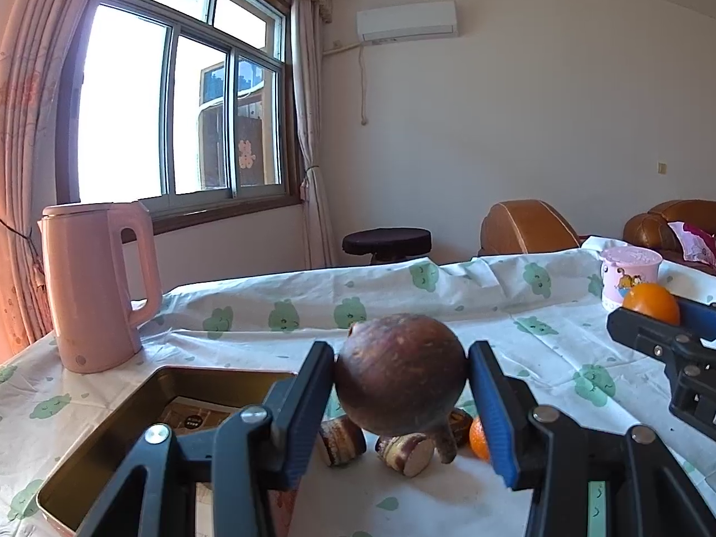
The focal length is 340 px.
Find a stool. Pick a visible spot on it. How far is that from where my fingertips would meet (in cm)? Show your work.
Where the fingertips would meet: at (399, 351), depth ≈ 13.1 cm
Stool: at (389, 245), depth ≈ 211.2 cm
Forward = object depth - fingertip depth = 211.2 - 13.1 = 198.1 cm
Right of the fingertips ≈ -6.6 cm
Down from the fingertips ≈ -14.5 cm
Straight-line distance = √(forward² + right² + down²) = √(198.1² + (-6.6)² + (-14.5)²) = 198.7 cm
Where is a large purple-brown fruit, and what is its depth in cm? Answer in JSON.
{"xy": [402, 368], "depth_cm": 10.1}
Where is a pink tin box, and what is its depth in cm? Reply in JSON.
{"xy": [627, 267], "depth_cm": 39.1}
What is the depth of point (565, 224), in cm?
136.0
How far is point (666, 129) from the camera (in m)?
2.034
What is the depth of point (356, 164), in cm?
256.1
